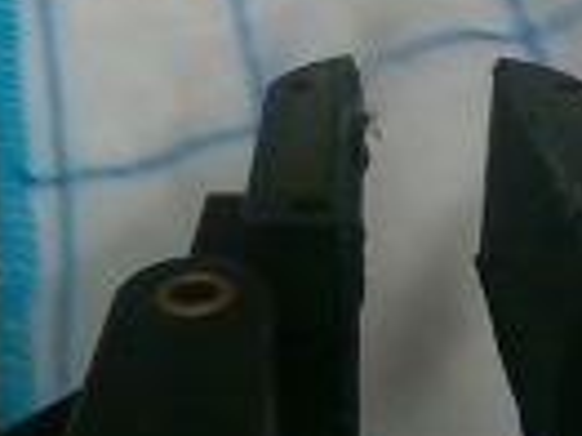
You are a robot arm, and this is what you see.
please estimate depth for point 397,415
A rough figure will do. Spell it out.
Fourteen centimetres
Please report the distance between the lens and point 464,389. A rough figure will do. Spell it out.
Fourteen centimetres
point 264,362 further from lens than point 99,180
Nope
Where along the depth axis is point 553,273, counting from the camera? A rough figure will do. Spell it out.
Eight centimetres
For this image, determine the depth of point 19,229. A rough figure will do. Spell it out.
Fifteen centimetres
